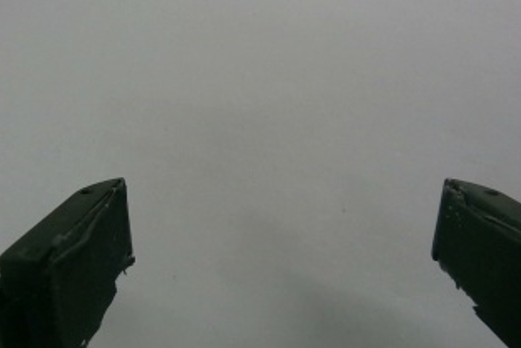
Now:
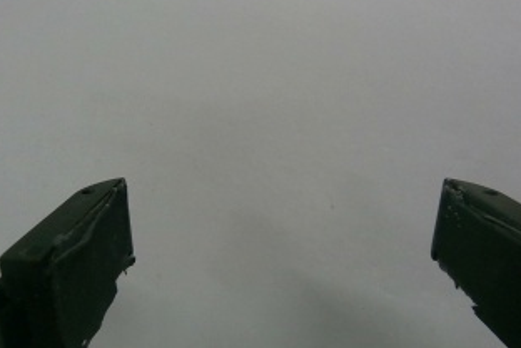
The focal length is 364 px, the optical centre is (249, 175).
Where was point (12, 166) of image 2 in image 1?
[30, 169]
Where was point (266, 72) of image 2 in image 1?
[276, 78]
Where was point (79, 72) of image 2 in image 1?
[94, 78]
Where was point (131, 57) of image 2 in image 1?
[144, 64]
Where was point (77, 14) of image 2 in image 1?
[92, 22]
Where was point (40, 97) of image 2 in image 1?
[57, 103]
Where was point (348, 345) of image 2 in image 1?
[358, 346]
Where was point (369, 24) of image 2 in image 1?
[378, 29]
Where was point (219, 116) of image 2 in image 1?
[230, 120]
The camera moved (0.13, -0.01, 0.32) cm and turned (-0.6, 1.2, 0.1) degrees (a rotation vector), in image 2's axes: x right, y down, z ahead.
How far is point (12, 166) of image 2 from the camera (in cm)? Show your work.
Same point in image 1: (30, 169)
Lens distortion: small
With the camera's turn undone = (30, 169) rotated by (0.6, -1.2, -0.1) degrees = (19, 165)
Shift in x = 19 - 12 = 7 px, too small to triangulate
Depth ≈ 15.5 cm
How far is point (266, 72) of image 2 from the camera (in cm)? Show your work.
Same point in image 1: (276, 78)
Lens distortion: small
With the camera's turn undone = (276, 78) rotated by (0.6, -1.2, -0.1) degrees = (268, 74)
Shift in x = 268 - 266 = 2 px, too small to triangulate
Depth ≈ 19.0 cm
